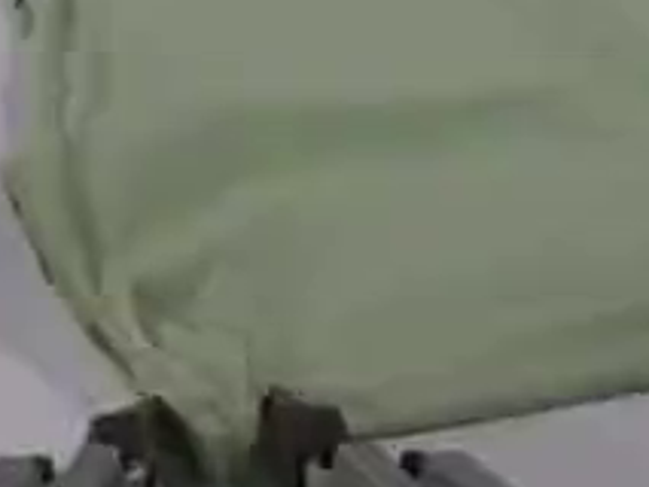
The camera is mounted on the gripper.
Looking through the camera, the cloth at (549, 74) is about 36.9cm away.
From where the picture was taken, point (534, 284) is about 29.2cm away.
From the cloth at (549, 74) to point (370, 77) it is 6.3cm.
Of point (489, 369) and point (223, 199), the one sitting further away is point (223, 199).
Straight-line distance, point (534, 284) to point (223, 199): 9.6cm.
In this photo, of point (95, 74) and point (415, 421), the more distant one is point (95, 74).
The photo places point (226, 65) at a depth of 36.8cm.
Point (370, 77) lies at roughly 36.1cm from the camera.
